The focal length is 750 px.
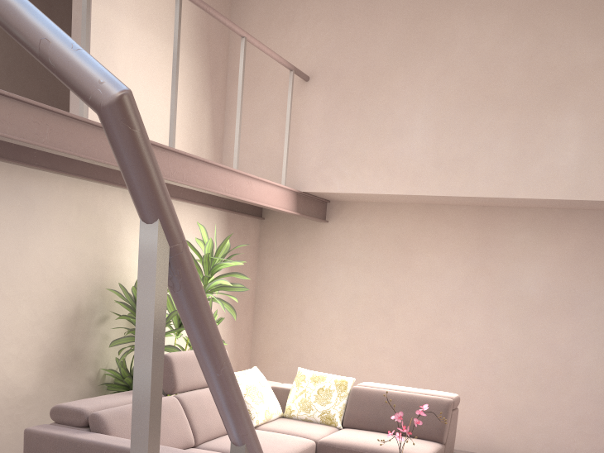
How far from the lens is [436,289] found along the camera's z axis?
23.1ft

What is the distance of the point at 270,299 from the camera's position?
25.3 ft

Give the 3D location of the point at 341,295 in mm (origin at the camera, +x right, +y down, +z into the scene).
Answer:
(386, 670, 7405)

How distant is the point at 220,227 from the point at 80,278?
2.00 meters

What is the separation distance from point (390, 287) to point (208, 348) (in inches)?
242

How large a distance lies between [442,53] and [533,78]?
76 centimetres

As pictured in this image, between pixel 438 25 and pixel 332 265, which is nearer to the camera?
pixel 438 25

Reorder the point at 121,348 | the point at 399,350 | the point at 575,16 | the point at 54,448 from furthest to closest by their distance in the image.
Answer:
the point at 399,350
the point at 575,16
the point at 121,348
the point at 54,448

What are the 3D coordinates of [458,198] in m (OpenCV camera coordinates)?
(1.31, -0.21, 6.54)

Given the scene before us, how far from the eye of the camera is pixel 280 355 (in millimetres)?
7601

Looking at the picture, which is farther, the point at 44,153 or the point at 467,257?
the point at 467,257

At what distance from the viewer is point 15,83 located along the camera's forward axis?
7223 mm

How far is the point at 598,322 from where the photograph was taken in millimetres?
6473

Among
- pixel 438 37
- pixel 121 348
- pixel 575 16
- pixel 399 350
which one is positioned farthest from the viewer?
pixel 399 350

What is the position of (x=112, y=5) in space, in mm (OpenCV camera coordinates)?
(-1338, -1508, 5755)

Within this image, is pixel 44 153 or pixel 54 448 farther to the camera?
pixel 44 153

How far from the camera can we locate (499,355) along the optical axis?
676 cm

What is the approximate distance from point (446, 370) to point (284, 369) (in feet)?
5.46

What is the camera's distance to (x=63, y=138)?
4.07m

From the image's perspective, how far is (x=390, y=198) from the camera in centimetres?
694

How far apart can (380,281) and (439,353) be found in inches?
35.2

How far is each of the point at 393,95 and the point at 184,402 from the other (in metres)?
3.32

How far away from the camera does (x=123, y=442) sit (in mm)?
3666
